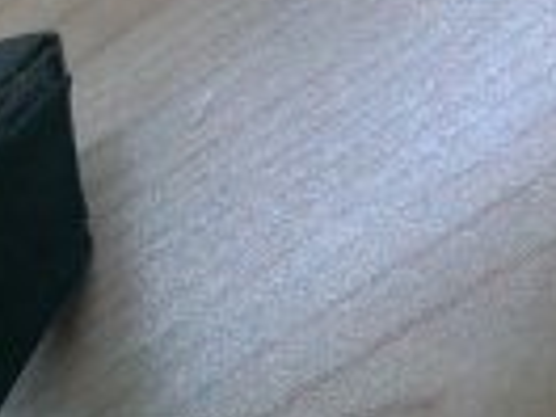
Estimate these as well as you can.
The surface at <410, 414> — depth? (in cm) A rough figure will do. Digits only.
10
Please report the distance between the lens and the surface at <419, 301>. (in cm) A rough figure will do. Digits only.
10
Distance of the surface at <284, 191> from the lens? (in cm) A rough figure will do. Digits only.
10
how far away is the surface at <393, 132> from the camera in this shot
(in cm) A rough figure will do. Digits only.
11
Say how far the surface at <419, 301> is from the surface at <284, 191>. (in cm) A rough figure will do. Digits only.
2
